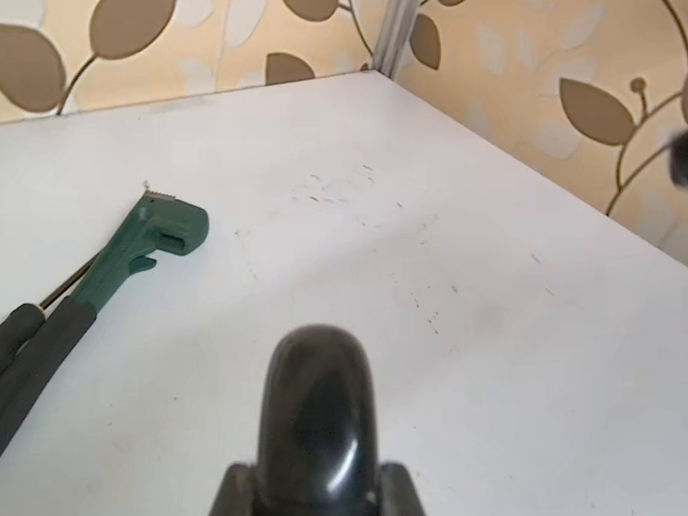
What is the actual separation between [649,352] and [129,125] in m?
0.529

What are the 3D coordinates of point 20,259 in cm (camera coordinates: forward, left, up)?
(35.0, 23.1, 0.0)

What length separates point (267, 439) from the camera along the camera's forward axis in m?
0.089

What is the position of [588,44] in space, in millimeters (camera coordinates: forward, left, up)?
(639, -309, 256)

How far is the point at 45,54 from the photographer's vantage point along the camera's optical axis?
18.61 inches

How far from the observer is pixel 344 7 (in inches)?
28.16

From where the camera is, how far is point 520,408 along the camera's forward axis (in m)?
0.374

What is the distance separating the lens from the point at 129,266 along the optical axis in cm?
35.7

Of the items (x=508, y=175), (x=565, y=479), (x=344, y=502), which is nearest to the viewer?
(x=344, y=502)

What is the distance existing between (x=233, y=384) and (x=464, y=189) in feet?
1.187

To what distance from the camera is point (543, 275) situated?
49.7 cm

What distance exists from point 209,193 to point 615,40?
1.709ft

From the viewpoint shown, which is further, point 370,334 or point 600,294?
point 600,294

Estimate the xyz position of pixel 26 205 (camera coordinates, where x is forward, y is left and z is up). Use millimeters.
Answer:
(389, 255, 40)

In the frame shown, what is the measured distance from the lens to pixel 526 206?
58.7 centimetres

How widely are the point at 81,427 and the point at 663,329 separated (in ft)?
1.575

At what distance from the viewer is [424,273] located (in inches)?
17.85

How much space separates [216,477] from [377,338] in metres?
0.149

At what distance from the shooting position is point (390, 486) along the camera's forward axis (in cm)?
8.9

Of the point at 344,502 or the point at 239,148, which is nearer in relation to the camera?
the point at 344,502

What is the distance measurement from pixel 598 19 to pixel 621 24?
2.7 centimetres

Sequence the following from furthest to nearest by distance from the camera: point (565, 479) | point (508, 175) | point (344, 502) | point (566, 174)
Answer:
point (566, 174), point (508, 175), point (565, 479), point (344, 502)

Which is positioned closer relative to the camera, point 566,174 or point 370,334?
point 370,334
